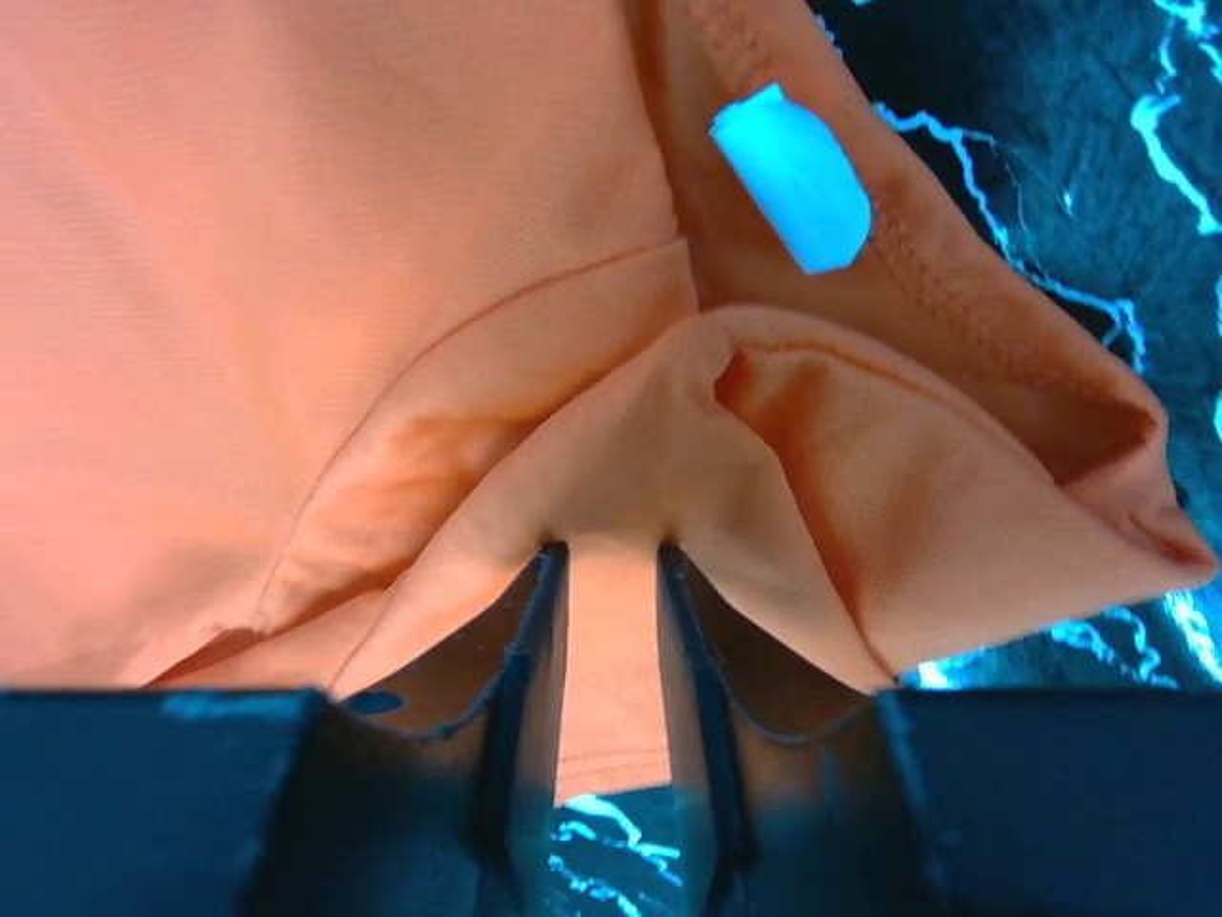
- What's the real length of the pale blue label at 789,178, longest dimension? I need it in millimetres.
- 27 millimetres
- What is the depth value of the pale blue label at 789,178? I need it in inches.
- 4.1 inches
